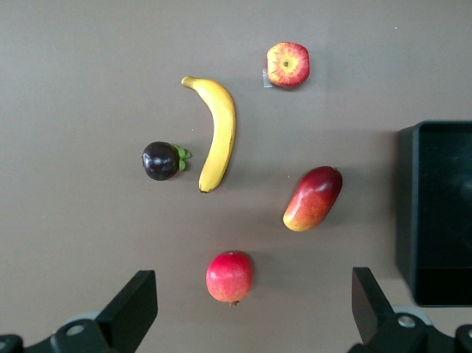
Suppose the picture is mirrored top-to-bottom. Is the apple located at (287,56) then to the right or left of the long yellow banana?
right
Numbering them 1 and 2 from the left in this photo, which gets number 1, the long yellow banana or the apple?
the long yellow banana
